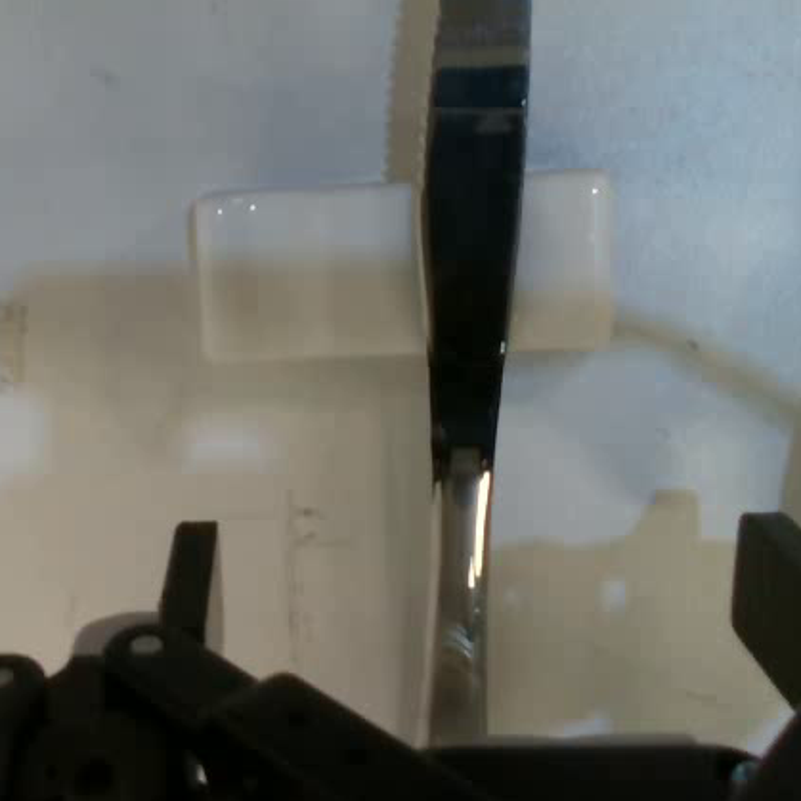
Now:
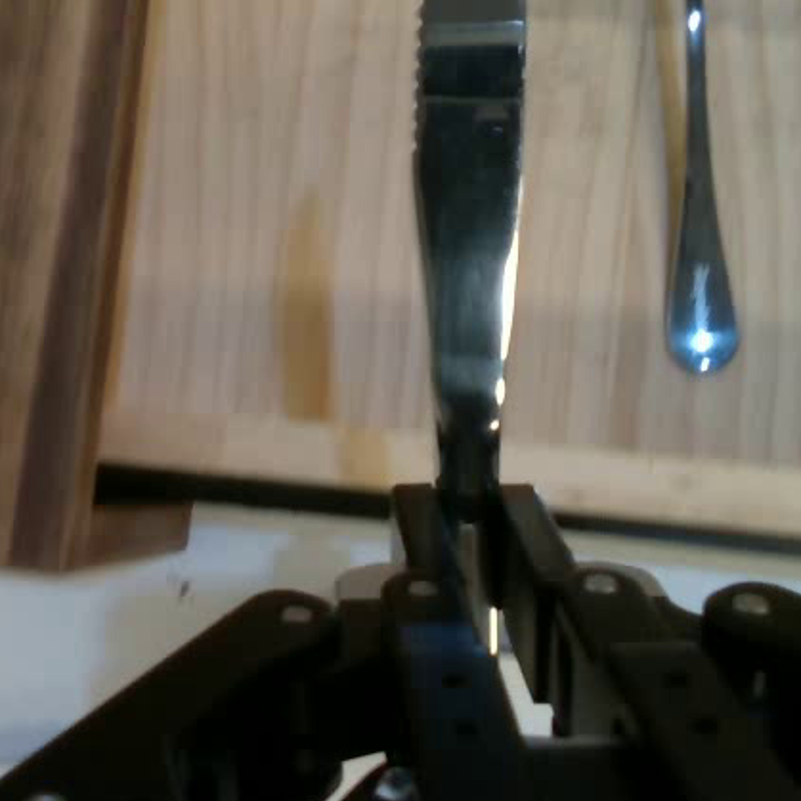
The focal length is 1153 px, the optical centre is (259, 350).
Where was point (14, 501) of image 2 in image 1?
out of view
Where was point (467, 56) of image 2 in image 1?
moved
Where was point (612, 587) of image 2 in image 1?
on the gripper
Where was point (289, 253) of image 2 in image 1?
out of view
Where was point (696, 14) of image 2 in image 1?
out of view
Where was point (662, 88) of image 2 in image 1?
out of view
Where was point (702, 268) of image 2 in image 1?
out of view
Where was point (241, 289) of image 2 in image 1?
out of view
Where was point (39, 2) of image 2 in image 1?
out of view
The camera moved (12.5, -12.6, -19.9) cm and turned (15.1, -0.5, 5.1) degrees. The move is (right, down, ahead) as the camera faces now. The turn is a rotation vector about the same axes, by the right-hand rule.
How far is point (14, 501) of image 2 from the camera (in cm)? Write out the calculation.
Match in image 1: out of view, so can't triangulate
Estimated depth ≈ 29.5 cm
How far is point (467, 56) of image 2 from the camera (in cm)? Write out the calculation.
Match in image 1: it moved, so can't triangulate
Estimated depth ≈ 15.9 cm
